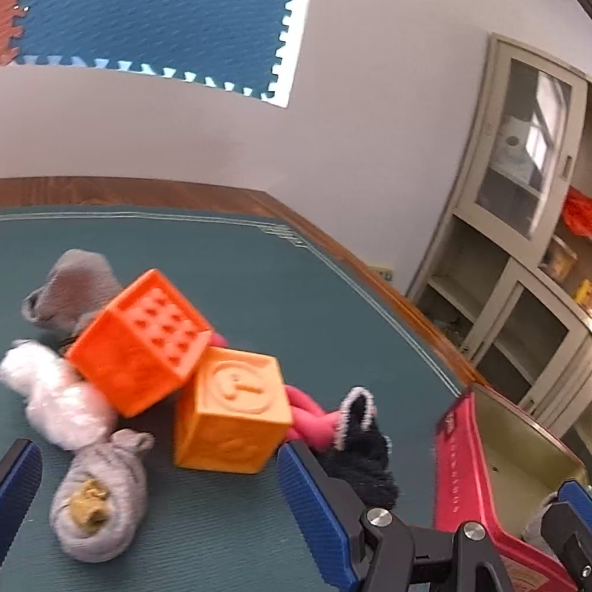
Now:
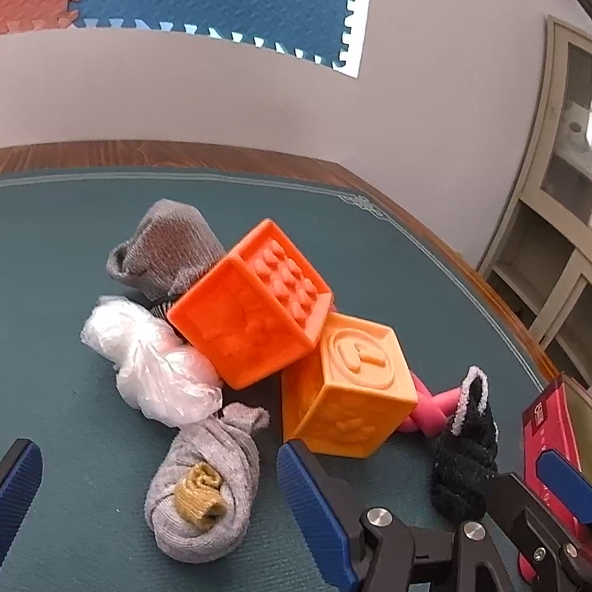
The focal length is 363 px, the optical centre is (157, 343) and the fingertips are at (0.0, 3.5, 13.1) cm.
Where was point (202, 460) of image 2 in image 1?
[92, 476]
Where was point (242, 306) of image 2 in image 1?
[123, 349]
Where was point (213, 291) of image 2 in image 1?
[98, 337]
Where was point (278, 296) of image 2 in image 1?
[153, 339]
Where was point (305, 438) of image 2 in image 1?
[194, 457]
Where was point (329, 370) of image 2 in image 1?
[203, 399]
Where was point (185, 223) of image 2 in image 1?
[88, 272]
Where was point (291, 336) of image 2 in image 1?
[164, 373]
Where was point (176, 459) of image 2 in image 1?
[72, 476]
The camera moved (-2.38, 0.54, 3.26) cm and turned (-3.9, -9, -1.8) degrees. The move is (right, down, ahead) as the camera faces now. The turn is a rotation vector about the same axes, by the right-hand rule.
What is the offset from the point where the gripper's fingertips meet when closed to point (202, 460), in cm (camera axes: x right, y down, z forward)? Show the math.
In image 1: (92, 476)
Lens distortion: too large to triangulate
Estimated depth: about 13.4 cm
Right of the camera: about 1.8 cm
Down from the camera: about 4.5 cm
From the fingertips = (right, down, depth) - fingertips = (1.8, 4.5, 13.4) - (0.0, 3.5, 13.1) = (1.8, 1.0, 0.3) cm
Between the fingers? maybe
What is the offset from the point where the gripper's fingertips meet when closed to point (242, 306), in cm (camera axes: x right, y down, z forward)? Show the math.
In image 1: (123, 349)
Lens distortion: small
Without the rotation = (123, 349) rotated by (3.9, 9, 1.8) degrees = (180, 324)
Shift in x = 180 - 242 = -62 px
Pixels from centre = 180 - 157 = 23 px
Depth = (focal length * move right - pixels from centre * move ahead) / shift = (363 * (-2.38) - 23 * 3.26) / (-62) = (-863.94 - 74.98) / (-62) = -938.92 / (-62) = 15.1 cm
Right of the camera = (x - centre x) * depth / focal length = (242 - 157) * 15.1 / 363 = 3.5 cm
Down from the camera = (y - centre y) * depth / focal length = (306 - 343) * 15.1 / 363 = -1.5 cm
From the fingertips = (right, down, depth) - fingertips = (3.5, -1.5, 15.1) - (0.0, 3.5, 13.1) = (3.5, -5.0, 2.0) cm
Between the fingers? no
